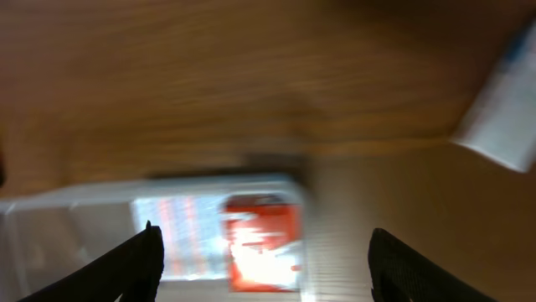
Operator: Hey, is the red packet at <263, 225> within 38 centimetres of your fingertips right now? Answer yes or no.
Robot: Yes.
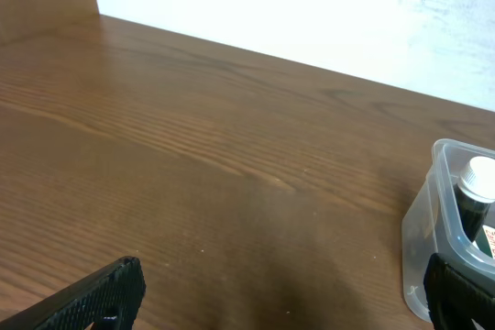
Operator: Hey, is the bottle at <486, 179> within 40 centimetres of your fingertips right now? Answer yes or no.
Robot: Yes.
